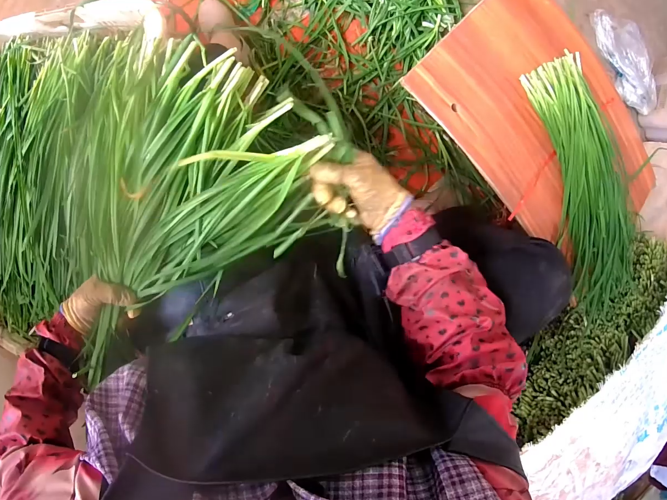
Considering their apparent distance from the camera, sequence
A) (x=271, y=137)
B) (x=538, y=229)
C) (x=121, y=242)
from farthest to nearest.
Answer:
(x=271, y=137) → (x=538, y=229) → (x=121, y=242)

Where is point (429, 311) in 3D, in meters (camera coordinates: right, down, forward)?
(0.101, 0.065, 0.341)

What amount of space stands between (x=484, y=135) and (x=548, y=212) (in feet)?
0.601

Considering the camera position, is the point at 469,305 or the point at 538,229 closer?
the point at 469,305

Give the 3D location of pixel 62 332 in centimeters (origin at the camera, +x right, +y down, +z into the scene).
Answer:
(-33.1, 10.7, 30.8)

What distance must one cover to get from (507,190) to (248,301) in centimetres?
42.1

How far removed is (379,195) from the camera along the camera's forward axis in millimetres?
352

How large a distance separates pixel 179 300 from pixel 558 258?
1.639 ft

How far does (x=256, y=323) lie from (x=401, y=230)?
0.637 ft

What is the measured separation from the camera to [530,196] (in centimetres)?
48.9

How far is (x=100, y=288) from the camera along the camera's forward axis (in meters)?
0.334

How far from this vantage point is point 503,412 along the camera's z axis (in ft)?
0.886

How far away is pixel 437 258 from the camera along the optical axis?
35.2cm

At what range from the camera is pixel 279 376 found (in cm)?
23.1

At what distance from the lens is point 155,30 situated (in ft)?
1.078

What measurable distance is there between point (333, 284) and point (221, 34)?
1.833 ft

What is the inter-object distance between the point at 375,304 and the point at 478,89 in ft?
1.176

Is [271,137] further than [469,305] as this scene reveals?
Yes

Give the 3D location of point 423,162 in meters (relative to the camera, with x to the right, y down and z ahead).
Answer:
(0.210, -0.199, 0.740)

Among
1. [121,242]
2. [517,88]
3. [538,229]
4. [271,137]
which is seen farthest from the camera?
[271,137]

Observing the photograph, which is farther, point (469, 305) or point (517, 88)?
point (517, 88)

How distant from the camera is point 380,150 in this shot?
713 mm

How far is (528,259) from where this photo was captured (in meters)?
0.396
